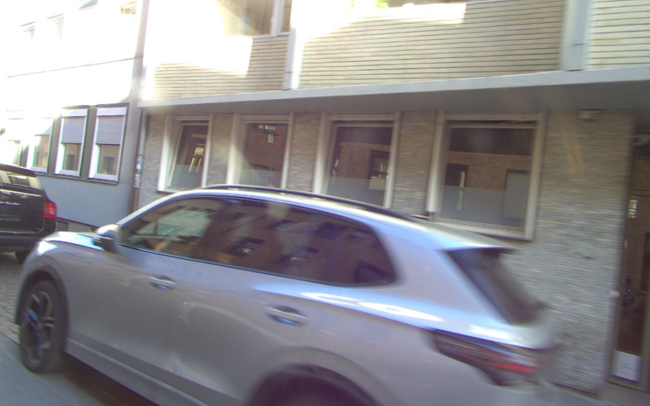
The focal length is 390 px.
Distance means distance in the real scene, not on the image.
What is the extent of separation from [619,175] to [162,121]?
298 inches

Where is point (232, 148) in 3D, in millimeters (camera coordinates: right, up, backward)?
(-1655, 929, -6951)

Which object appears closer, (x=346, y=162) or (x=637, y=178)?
(x=637, y=178)

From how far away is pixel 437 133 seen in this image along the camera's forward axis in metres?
5.25

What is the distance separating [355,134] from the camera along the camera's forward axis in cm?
634

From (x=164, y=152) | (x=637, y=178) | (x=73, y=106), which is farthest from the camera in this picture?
(x=73, y=106)

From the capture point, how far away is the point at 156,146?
7899 mm

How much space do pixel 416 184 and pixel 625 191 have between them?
230 centimetres

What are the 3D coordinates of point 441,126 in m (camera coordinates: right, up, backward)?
(1.55, 0.98, -5.23)

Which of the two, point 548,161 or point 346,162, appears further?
point 346,162

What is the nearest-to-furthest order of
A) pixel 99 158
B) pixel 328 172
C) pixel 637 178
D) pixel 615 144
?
pixel 615 144 → pixel 637 178 → pixel 328 172 → pixel 99 158

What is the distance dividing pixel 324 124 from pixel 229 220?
3.88 metres

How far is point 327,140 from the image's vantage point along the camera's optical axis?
6199mm

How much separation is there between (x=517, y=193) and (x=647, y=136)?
1.59 m

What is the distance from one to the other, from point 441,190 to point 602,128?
75.5 inches

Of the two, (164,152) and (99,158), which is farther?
(99,158)

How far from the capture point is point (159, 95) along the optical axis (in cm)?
764

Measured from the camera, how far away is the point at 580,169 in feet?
14.7

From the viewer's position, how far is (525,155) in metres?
5.18

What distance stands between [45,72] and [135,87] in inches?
163

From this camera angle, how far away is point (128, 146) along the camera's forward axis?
27.5 ft

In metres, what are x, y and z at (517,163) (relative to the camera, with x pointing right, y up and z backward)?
(2.58, 0.51, -5.22)

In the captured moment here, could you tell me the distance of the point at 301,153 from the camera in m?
6.25
